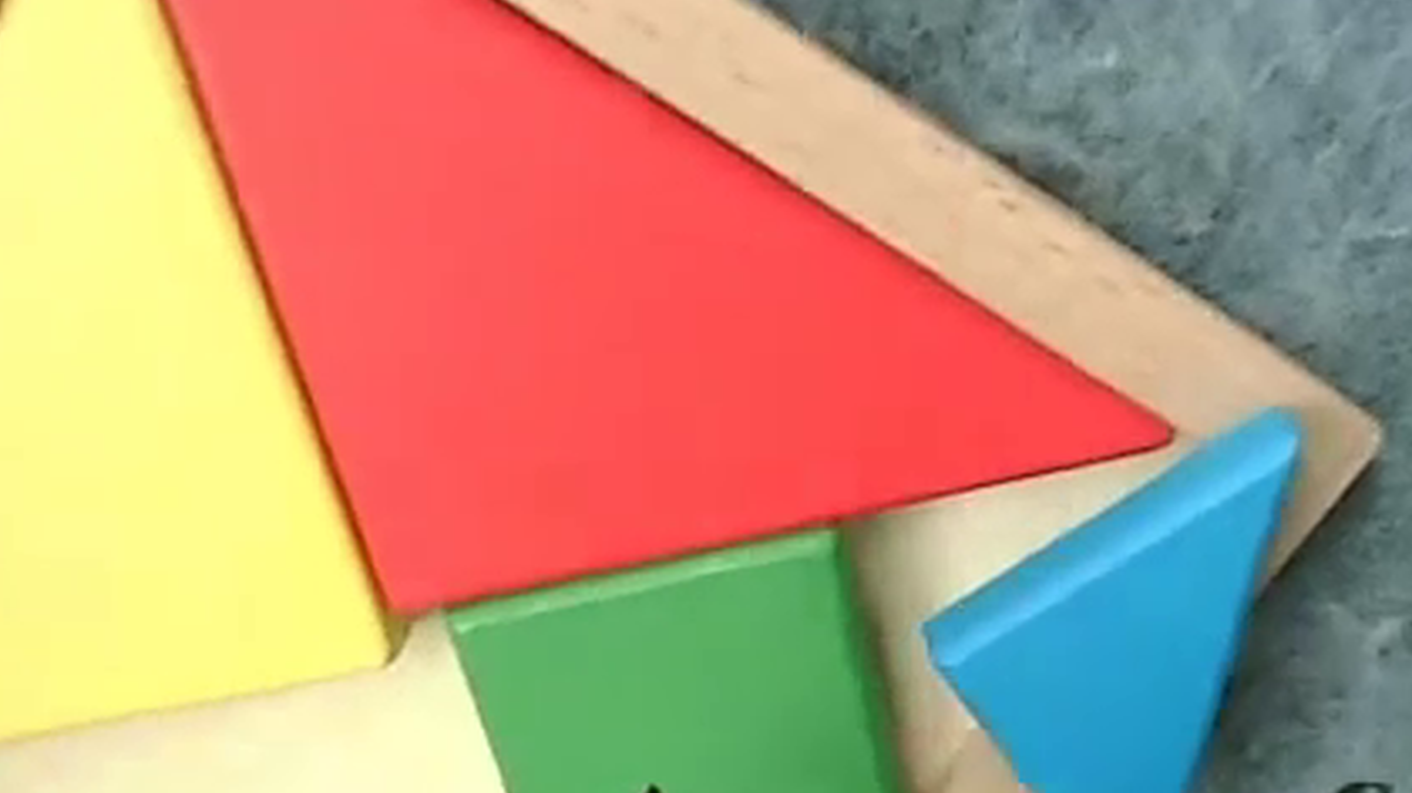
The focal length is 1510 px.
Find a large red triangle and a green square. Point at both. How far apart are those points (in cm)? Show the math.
Large red triangle: pixel (549, 253), depth ≈ 11.9 cm
Green square: pixel (684, 710), depth ≈ 13.6 cm
Offset in the image plane ≈ 3.8 cm
Depth offset = 13.6 - 11.9 = 1.7 cm
Straight-line distance = sqrt(offset in the image plane^2 + depth offset^2) = sqrt(3.8^2 + 1.7^2) = 4.2 cm
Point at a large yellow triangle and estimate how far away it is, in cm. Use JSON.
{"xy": [65, 425], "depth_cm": 12.5}
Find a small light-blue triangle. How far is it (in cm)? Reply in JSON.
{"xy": [1121, 643], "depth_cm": 12.3}
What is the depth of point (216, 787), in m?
0.149
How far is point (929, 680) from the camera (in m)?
0.141
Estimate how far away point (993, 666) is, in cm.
12.4
